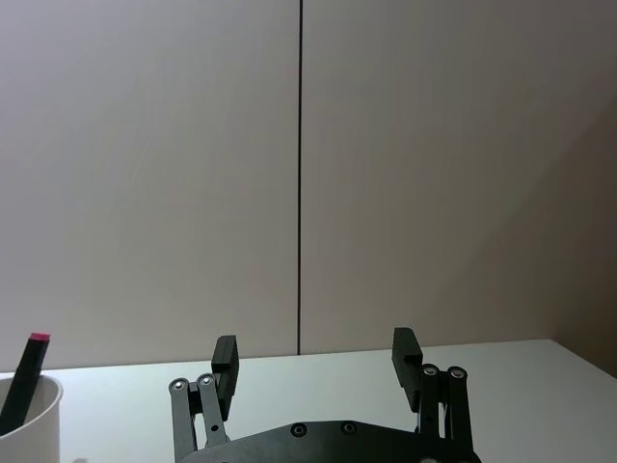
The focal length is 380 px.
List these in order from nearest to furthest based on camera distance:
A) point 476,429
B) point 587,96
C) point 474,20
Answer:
1. point 476,429
2. point 474,20
3. point 587,96

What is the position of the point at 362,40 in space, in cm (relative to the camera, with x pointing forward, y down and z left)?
(48.3, -24.4, -7.3)

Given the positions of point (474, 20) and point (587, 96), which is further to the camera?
point (587, 96)

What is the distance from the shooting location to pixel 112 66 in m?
0.46

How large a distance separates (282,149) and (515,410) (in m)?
0.45

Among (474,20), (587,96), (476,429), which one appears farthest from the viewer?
(587,96)

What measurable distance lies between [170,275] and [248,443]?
464mm

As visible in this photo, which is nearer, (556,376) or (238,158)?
(238,158)

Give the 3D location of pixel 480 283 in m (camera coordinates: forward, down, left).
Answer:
(0.590, 0.080, -0.272)

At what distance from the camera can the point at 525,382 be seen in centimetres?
53.6

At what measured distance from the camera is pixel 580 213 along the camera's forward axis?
57.9 centimetres

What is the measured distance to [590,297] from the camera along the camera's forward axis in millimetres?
621

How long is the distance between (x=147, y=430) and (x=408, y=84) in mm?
527

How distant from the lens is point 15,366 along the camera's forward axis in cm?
52.1

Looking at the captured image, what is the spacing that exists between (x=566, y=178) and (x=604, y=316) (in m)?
0.26

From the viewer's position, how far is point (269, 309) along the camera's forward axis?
0.56m

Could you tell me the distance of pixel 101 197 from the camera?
1.604 feet

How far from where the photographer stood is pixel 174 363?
554 mm

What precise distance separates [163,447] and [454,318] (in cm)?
44.6

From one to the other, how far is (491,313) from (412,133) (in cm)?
31.8

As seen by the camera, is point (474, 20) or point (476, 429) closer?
point (476, 429)

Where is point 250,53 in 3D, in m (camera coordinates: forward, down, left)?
(0.473, -0.223, 0.070)

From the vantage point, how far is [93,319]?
1.724ft
